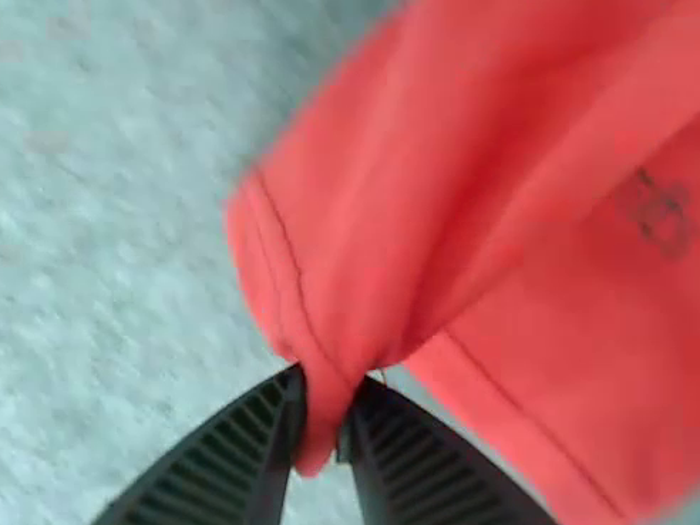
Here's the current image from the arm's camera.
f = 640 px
Query: the depth at the spot at (x=357, y=40)? A rough figure will do. Spell it out.
Result: twenty centimetres
Query: the depth at the spot at (x=191, y=97)? A rough figure will do. Spell it out.
Result: twenty-one centimetres
Query: the depth at the spot at (x=168, y=27)? A rough figure will do. Spell it out.
Result: twenty-one centimetres
